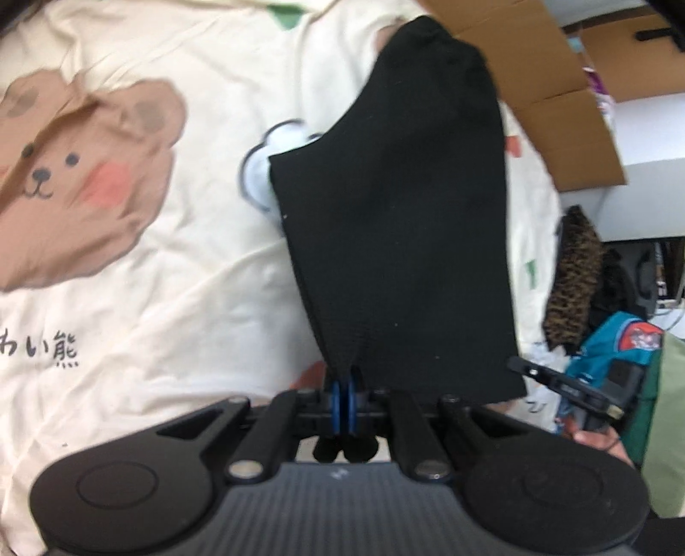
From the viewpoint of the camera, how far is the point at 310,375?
0.240 meters

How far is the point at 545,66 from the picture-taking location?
37.1cm

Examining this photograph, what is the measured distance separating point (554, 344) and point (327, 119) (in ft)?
1.899

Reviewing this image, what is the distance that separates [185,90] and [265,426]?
10.08 inches

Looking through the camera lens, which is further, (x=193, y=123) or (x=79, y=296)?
(x=193, y=123)

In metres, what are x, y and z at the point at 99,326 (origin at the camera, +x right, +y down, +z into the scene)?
(-0.159, 0.021, 0.159)

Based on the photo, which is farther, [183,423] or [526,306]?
[526,306]

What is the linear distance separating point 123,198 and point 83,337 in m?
0.100

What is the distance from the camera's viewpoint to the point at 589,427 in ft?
0.941

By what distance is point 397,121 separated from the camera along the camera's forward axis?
0.865 feet

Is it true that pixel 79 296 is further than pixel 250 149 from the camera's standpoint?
No

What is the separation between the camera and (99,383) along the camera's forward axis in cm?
15.6

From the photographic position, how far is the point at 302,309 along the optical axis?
0.772 ft

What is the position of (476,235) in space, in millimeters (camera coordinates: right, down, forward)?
(159, -70, 337)

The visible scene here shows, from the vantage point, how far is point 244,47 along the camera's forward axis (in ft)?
0.694

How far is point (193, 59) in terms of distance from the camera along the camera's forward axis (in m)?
0.190

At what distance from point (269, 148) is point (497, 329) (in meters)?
0.320

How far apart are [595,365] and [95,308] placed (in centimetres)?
96.0

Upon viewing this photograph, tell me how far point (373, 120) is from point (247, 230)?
15.5 centimetres

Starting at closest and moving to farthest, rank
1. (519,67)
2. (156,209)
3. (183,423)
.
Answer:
(183,423), (156,209), (519,67)

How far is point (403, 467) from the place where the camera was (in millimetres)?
60

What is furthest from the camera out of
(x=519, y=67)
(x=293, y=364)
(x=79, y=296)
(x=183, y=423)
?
(x=519, y=67)

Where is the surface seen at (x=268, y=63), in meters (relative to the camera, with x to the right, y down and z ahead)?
(-0.066, -0.214, 0.223)
